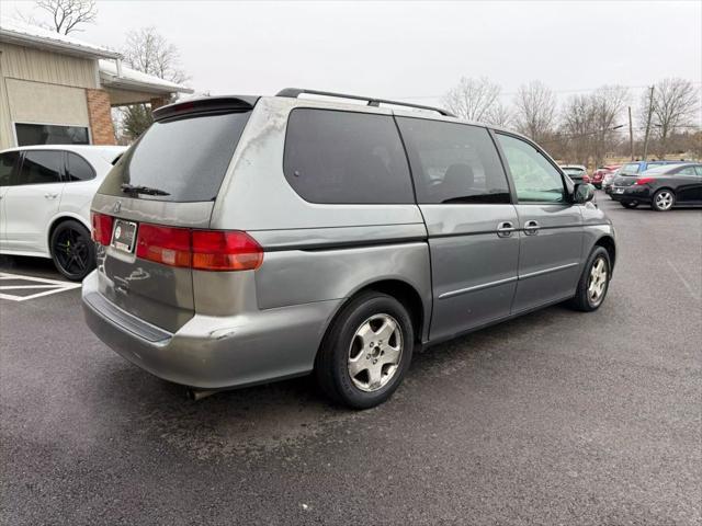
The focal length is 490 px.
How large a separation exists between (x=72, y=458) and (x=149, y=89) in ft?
45.6

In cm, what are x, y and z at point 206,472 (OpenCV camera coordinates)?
(-68, 99, 230)

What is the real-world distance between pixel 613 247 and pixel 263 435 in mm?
4143

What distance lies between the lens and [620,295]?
18.3 ft

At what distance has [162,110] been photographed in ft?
9.93

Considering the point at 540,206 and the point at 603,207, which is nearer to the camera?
the point at 540,206

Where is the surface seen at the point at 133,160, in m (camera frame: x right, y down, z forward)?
(-1.34, -0.63, 3.00)

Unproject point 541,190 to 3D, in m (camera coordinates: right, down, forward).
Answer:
(1.59, -0.61, 4.07)

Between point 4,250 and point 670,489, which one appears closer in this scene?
point 670,489

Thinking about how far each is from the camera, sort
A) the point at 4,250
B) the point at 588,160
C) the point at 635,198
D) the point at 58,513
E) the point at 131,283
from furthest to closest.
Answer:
the point at 588,160 → the point at 635,198 → the point at 4,250 → the point at 131,283 → the point at 58,513

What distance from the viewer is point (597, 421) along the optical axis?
2.81 meters

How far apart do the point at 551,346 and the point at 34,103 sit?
12.2 meters

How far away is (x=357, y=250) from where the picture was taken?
8.54ft

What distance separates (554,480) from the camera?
228cm

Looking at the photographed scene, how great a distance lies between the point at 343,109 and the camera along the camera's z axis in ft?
9.21

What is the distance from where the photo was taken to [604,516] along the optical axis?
2.06 m

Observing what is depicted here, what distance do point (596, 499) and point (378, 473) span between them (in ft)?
3.17

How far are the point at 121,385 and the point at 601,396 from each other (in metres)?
3.11

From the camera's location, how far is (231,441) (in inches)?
101

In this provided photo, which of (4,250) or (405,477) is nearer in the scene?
(405,477)

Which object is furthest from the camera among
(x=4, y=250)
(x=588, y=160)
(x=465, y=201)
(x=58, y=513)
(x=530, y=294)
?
(x=588, y=160)

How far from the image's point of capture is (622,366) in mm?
3580

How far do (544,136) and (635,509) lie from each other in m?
56.4
